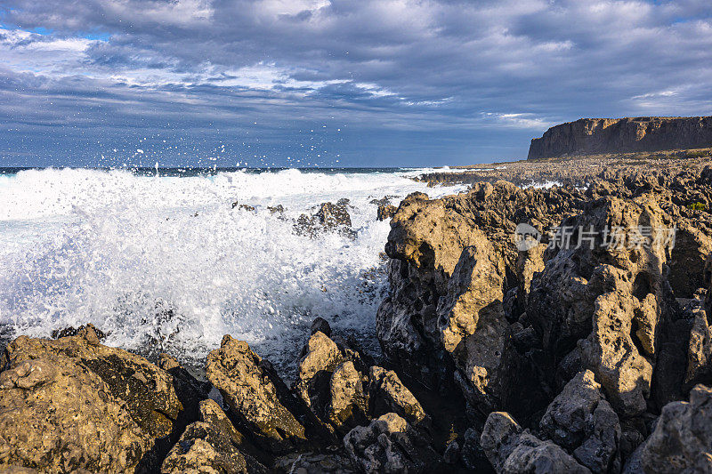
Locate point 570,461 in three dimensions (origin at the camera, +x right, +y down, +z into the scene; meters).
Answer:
(1.51, 1.58, 3.04)

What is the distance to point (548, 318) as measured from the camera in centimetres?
534

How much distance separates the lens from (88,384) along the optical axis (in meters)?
4.23

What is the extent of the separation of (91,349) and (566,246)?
6.03 m

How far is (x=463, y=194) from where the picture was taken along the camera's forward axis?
41.6 feet

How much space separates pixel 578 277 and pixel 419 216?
2.19m

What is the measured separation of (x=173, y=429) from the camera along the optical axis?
15.5ft

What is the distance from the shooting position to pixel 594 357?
13.6 feet

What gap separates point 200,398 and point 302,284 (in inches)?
161

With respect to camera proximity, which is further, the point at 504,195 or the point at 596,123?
the point at 596,123

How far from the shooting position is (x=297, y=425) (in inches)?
194

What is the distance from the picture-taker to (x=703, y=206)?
31.1ft

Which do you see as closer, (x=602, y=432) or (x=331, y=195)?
(x=602, y=432)

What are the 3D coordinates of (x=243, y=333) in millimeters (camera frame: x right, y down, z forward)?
(-2038, 1756, 7773)

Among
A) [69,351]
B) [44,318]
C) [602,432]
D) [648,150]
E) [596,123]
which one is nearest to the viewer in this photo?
[602,432]

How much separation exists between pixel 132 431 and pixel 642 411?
4.83 m

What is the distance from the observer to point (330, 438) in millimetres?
4852

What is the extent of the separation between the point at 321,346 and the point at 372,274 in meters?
4.19

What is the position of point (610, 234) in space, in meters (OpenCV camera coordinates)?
(2.90, -0.03, 4.90)

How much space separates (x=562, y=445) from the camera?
144 inches

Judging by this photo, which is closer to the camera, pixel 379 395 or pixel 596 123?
pixel 379 395

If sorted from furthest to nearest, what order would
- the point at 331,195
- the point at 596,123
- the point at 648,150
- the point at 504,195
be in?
the point at 596,123 → the point at 648,150 → the point at 331,195 → the point at 504,195

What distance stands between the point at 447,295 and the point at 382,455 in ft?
6.92
